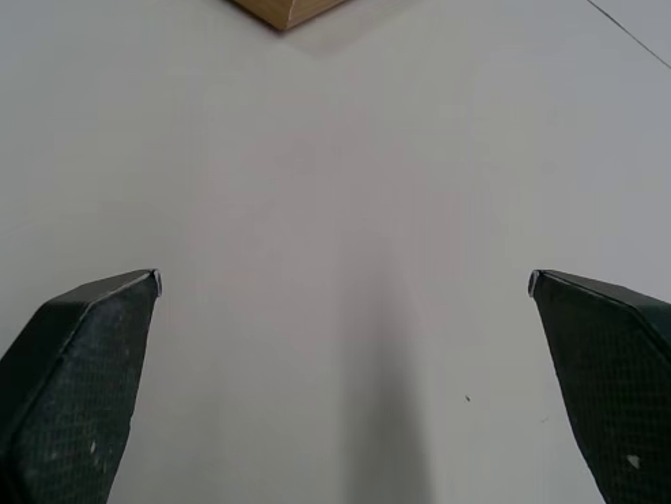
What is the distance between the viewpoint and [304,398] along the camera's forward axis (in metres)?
0.12

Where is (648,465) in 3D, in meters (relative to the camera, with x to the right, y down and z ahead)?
(0.039, 0.027, 0.069)

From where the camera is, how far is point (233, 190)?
15.5cm

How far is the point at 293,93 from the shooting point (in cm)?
19.1

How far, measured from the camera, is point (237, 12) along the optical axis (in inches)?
8.25

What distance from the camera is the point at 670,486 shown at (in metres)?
0.07

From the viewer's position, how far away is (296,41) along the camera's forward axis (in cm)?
21.0

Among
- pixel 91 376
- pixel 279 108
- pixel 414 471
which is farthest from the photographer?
pixel 279 108

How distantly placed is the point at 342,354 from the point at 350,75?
11.8 centimetres

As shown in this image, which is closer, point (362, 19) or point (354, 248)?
point (354, 248)

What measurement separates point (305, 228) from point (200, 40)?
0.09 metres

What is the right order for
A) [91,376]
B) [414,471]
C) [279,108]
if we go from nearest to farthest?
[91,376] → [414,471] → [279,108]

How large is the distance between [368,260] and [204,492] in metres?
0.08

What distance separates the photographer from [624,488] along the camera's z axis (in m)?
0.07

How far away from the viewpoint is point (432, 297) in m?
0.15

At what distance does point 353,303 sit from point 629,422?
0.267 ft

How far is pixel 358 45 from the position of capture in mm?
221

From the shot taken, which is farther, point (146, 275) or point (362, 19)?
point (362, 19)

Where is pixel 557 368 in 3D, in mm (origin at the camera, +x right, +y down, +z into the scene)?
(39, 21, 96)

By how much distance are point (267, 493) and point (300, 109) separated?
126mm

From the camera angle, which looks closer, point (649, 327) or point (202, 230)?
point (649, 327)

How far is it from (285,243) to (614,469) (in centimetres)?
9.7

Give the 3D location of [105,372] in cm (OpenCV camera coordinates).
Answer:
(-3.2, 1.7, 7.4)
